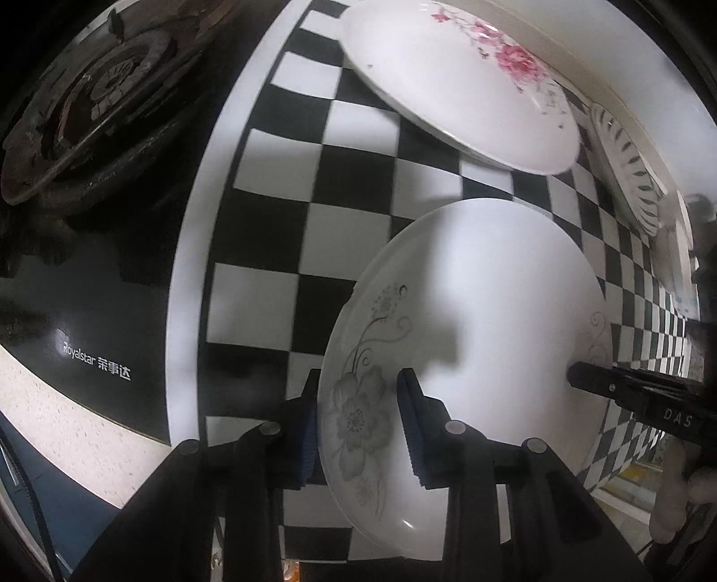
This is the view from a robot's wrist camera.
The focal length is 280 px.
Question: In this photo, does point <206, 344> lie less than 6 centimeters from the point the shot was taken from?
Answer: no

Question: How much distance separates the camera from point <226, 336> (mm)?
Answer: 117 millimeters

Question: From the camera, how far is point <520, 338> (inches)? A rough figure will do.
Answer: 6 inches

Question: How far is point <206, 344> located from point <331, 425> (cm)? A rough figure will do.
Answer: 7 centimeters

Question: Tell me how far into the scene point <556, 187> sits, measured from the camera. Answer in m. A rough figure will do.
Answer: 0.17 meters

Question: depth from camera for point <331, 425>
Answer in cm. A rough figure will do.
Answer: 10 centimeters

